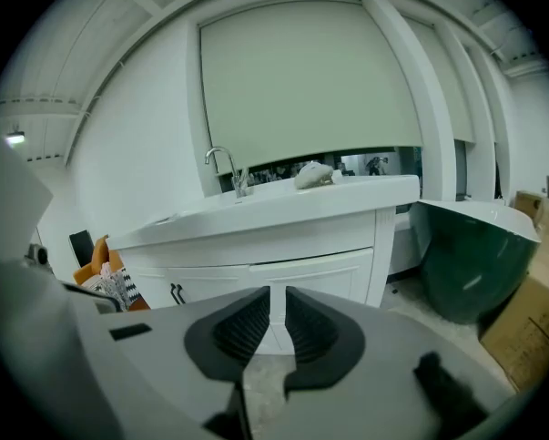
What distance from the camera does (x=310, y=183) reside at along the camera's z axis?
1.816 ft

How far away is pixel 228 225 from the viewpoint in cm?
24.8

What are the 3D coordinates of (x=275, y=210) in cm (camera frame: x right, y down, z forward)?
(0.2, -1.5, 22.8)

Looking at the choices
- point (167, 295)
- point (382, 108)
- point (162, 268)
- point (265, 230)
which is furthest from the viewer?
point (382, 108)

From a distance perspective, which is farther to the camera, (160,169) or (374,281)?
(160,169)

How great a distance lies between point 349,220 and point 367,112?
0.957 m

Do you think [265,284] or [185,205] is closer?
[265,284]

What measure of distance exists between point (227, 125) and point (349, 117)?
0.826 metres

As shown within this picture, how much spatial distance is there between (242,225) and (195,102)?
106.8 centimetres

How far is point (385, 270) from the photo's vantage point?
271 mm

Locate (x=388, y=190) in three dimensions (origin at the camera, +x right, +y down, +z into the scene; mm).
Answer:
(193, -50, 191)

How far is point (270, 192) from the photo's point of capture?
635 mm

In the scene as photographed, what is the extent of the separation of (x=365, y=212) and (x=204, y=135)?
106.7 centimetres

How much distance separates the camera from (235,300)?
0.276ft

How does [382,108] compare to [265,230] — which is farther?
[382,108]

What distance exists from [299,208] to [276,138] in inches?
30.92

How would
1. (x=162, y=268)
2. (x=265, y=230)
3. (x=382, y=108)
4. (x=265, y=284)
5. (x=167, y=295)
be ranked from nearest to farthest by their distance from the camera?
(x=265, y=230) < (x=265, y=284) < (x=162, y=268) < (x=167, y=295) < (x=382, y=108)

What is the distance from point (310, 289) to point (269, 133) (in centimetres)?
90.0

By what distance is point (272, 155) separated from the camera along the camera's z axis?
0.854m

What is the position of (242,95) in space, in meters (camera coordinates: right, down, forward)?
(-0.225, -0.866, 0.750)

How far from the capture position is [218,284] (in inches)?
13.81

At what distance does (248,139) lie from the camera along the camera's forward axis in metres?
0.843

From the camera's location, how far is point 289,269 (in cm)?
29.9
